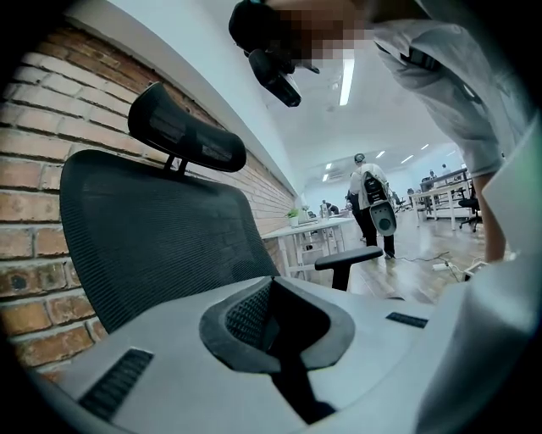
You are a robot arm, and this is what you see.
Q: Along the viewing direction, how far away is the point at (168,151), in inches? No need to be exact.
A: 10 in
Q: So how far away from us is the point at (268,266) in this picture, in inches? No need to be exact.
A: 19 in
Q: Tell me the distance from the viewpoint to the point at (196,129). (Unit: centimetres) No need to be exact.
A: 31 cm
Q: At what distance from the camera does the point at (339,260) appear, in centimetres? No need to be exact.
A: 44 cm
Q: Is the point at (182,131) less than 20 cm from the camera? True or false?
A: false
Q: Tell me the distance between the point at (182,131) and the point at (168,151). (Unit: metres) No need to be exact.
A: 0.07 m
